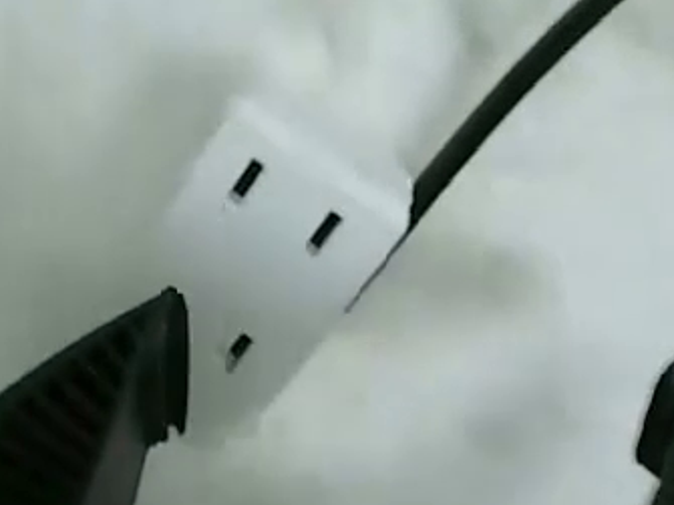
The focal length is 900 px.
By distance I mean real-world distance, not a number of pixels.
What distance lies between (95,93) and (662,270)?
3.60 inches

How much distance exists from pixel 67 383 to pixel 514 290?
7.3 cm

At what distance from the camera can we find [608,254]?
14.5 cm

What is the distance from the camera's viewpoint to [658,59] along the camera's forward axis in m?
0.133

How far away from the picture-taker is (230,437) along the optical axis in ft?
0.525

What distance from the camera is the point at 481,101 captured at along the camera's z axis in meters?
0.135

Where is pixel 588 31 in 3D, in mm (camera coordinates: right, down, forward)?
(35, -31, 130)

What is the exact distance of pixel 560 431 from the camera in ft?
0.514

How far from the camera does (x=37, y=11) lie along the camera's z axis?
13.2cm

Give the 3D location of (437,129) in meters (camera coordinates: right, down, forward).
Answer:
(0.015, -0.018, 0.137)

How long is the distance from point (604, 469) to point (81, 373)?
0.092m

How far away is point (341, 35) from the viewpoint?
0.132m

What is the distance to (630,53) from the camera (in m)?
0.132

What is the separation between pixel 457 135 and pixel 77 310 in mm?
70

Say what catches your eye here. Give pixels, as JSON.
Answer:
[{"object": "white outlet socket", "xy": [290, 250]}]
